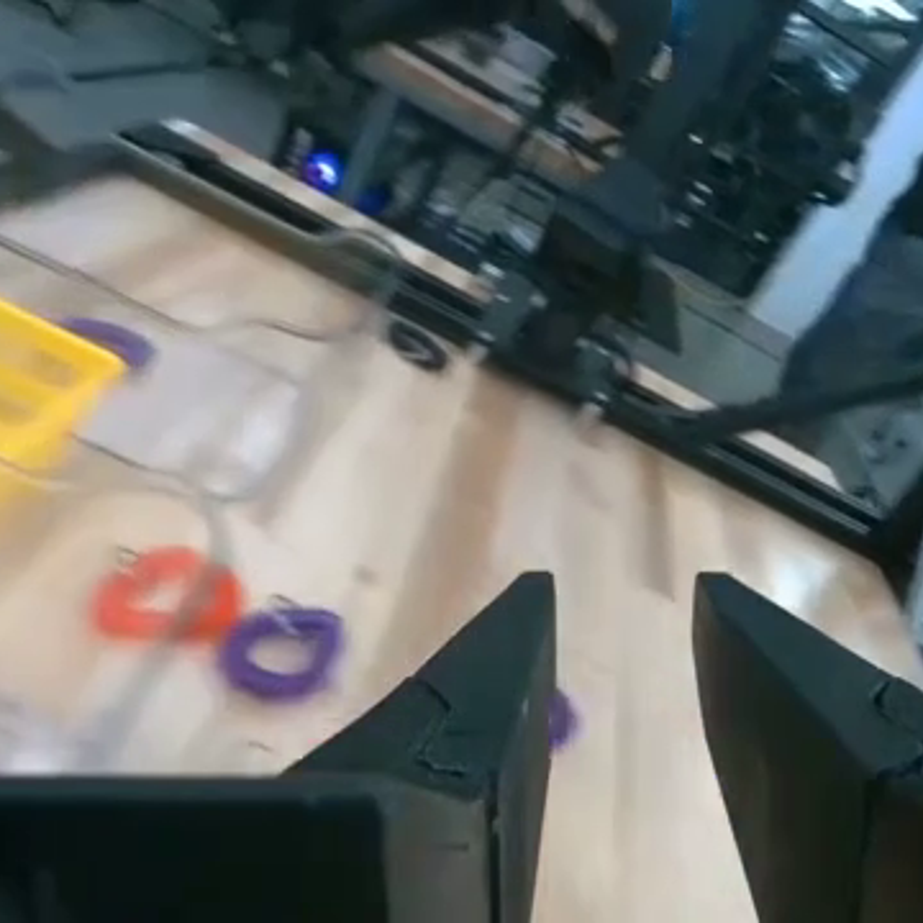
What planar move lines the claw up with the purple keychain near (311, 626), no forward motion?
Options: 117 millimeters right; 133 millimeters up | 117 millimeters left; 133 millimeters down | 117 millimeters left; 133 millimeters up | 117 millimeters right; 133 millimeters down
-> 117 millimeters left; 133 millimeters down
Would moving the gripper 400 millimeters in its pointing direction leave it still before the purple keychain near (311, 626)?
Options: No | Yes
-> No
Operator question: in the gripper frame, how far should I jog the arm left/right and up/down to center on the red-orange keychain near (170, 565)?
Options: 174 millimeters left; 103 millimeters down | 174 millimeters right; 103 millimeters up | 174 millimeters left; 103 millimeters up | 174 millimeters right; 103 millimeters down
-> 174 millimeters left; 103 millimeters down
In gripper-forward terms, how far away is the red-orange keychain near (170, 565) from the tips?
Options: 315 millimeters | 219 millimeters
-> 219 millimeters
